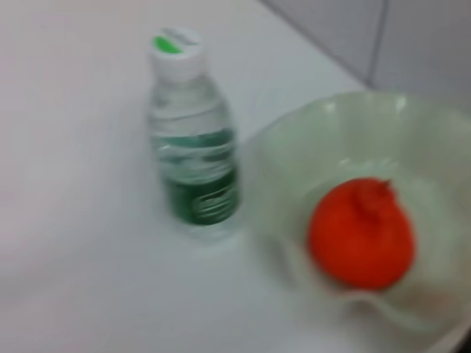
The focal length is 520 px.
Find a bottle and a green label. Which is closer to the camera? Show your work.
Bottle: at (189, 123), depth ≈ 32.8 cm
Green label: at (206, 203), depth ≈ 38.0 cm
Depths: 32.8 < 38.0
Closer to the camera: bottle
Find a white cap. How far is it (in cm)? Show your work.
Position in the image: (177, 51)
Opposite edges: (151, 54), (204, 54)
Span in pixels = 204 - 151 = 53 px
Actual span ≈ 2.9 cm
Distance = focal length × actual span / span in pixels = 520 × 2.9 / 53 = 28.5 cm
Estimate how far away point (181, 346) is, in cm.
37.7
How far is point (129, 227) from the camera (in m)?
0.43
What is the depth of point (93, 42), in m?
0.56
